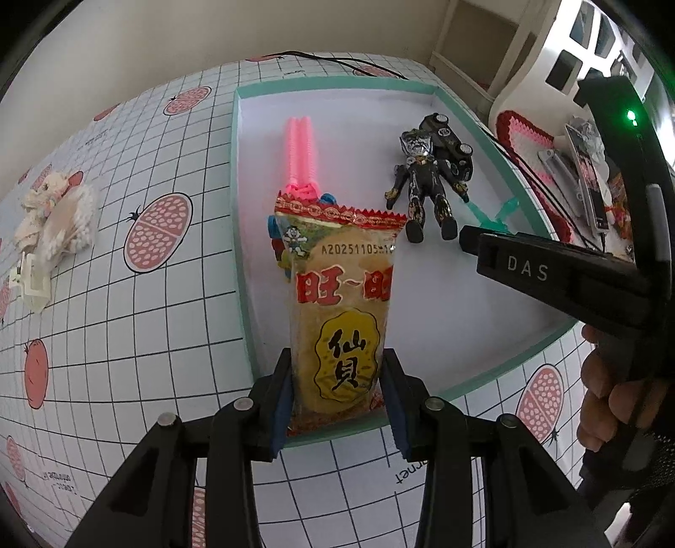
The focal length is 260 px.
the spot at pixel column 274, row 174 minus the snack packet at column 342, row 304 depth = 0.09 m
the tabletop at column 127, row 337 depth from viewpoint = 0.13 m
the spot at pixel column 478, row 282 camera range = 0.16 m
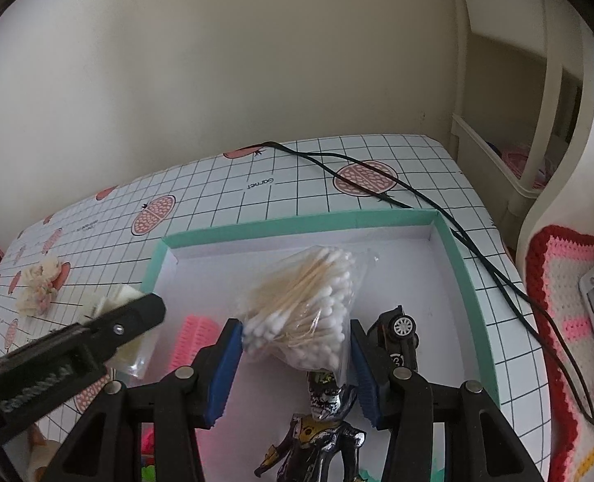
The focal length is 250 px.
the spot at pixel column 466, row 77 minus the pink comb at column 196, row 336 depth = 0.13 m
the box at column 462, row 273 depth from viewpoint = 0.14 m
the spot at pixel column 426, row 303 camera range = 0.15 m
